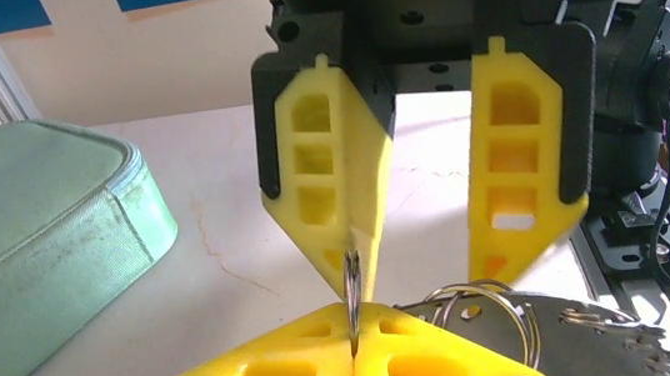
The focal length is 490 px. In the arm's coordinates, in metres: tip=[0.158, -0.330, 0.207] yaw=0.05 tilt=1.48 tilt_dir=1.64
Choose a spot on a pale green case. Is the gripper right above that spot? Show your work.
Pale green case: pixel (60, 217)
Going straight down, the gripper lands: below the picture
Gap right in the picture ≈ -0.234 m
Gap up in the picture ≈ 0.209 m
Picture right, in the arm's axes = (cos(yaw), sin(yaw)) = (cos(0.05), sin(0.05)) = (0.999, 0.050)
Picture up, in the arm's axes = (-sin(yaw), cos(yaw)) = (-0.050, 0.999)
Move = gap right · picture right + gap up · picture up = -0.234 · (0.999, 0.050) + 0.209 · (-0.050, 0.999) = (-0.244, 0.197) m
Goal = tip + move = (0.158, -0.330) + (-0.244, 0.197) = (-0.086, -0.133) m
Distance to move = √((-0.244)² + 0.197²) = 0.314 m
Lined up (within 0.02 m)? 0.314 ≥ 0.02, so no
